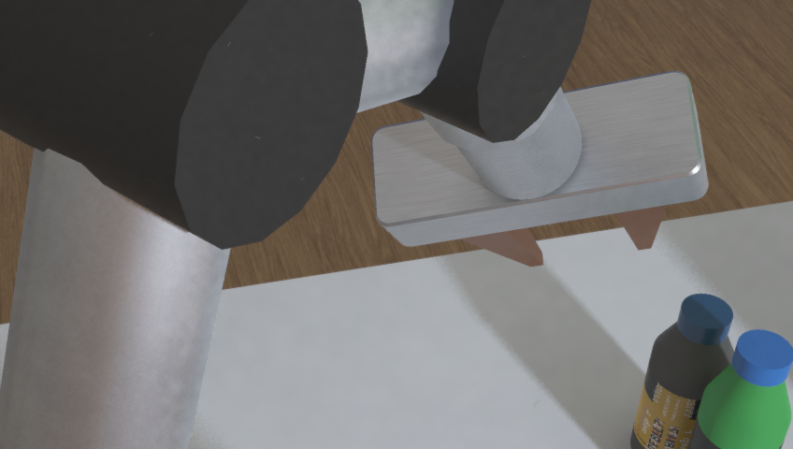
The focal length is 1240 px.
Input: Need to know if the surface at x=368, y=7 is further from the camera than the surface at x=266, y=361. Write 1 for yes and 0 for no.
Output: 0
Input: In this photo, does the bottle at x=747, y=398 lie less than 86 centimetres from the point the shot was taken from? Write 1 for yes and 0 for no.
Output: 1
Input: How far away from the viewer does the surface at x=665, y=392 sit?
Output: 73.6 centimetres
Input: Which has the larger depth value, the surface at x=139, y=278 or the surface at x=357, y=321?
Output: the surface at x=357, y=321
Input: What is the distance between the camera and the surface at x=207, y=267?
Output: 32.0 centimetres
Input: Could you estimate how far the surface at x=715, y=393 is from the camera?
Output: 67.8 centimetres
